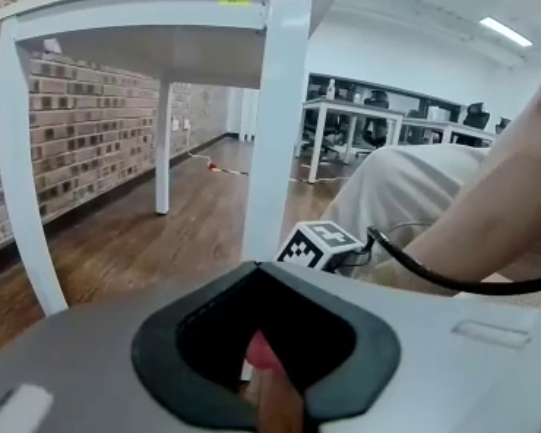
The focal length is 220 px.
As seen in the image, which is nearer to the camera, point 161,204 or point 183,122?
point 161,204

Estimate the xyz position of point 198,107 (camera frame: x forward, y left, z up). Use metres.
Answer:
(2.099, 0.787, 1.154)

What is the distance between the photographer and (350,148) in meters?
2.802

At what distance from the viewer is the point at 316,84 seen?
3.155m

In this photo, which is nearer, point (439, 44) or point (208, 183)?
point (208, 183)

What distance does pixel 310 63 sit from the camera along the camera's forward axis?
118.96 inches

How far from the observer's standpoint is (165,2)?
16.4 centimetres

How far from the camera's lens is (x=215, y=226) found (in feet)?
3.604

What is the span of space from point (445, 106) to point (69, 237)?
530.4 cm

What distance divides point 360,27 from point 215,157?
3.280 meters

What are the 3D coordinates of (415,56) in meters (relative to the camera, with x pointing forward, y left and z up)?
(2.873, -2.699, 2.641)

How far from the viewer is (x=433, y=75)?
3009 mm

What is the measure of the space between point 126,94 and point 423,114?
4.651 metres

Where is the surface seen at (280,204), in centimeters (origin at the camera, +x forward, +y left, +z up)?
(28.1, -1.2, 1.5)

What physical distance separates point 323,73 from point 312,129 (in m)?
1.081

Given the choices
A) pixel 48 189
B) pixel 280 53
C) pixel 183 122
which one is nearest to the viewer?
pixel 280 53

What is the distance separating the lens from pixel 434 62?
2.887 m

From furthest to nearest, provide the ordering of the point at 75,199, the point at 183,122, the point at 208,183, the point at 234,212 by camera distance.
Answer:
1. the point at 183,122
2. the point at 208,183
3. the point at 234,212
4. the point at 75,199

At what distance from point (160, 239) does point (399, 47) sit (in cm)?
446.3

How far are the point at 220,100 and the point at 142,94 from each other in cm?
206.2

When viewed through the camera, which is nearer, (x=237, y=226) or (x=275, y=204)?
(x=275, y=204)

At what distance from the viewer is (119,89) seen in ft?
2.856

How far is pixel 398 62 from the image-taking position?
2.949 m
